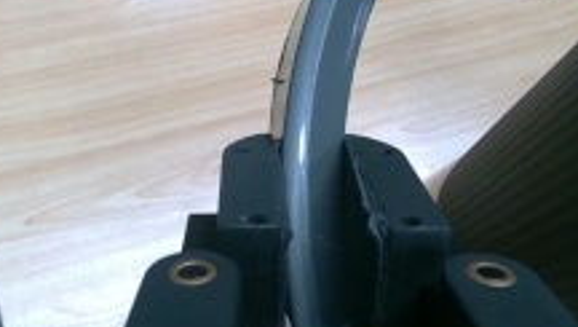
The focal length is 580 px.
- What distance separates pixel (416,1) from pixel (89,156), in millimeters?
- It's about 321 millimeters.
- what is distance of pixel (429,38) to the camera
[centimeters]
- Somewhere near 52.4 centimeters.
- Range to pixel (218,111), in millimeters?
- 445 millimeters from the camera.
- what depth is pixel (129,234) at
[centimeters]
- The camera is 39.1 centimeters from pixel (129,234).
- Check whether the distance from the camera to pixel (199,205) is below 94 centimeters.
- yes
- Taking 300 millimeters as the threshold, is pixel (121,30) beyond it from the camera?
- yes
